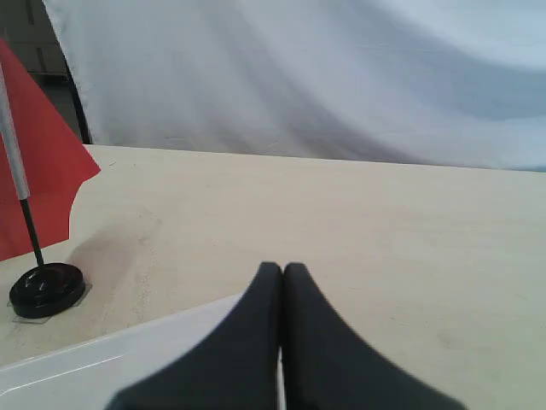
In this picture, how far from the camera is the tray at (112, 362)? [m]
0.333 m

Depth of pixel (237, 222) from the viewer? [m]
0.512 m

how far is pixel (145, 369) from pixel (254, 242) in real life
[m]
0.185 m

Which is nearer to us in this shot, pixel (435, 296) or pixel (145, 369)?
pixel (145, 369)

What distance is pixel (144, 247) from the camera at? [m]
0.467 m

